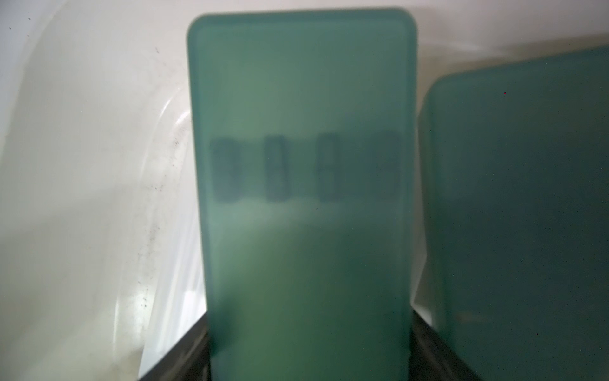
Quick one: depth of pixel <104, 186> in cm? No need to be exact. About 15 cm from the camera.
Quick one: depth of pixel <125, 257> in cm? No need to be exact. About 18 cm from the camera.
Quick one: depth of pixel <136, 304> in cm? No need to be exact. About 18 cm from the camera.
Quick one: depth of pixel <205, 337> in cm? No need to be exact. About 8 cm from the camera.
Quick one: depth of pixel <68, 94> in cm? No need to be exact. About 12 cm from the camera.
